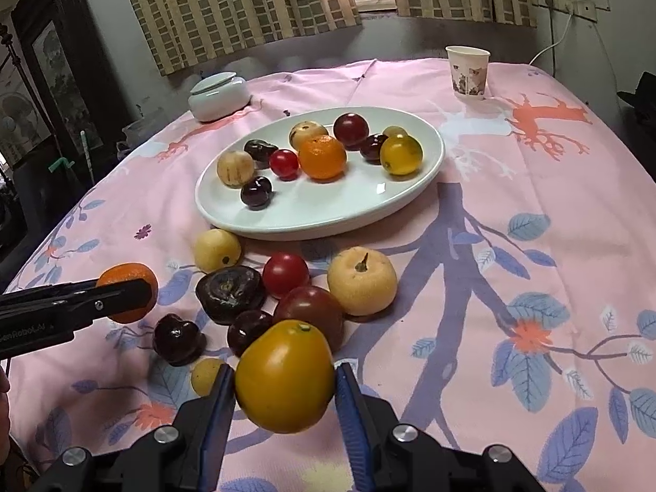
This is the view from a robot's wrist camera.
- the yellow tomato seen at (284, 375) real width: 3.6 cm
- the yellow tomato seen at (284, 375) observed depth: 10.7 cm
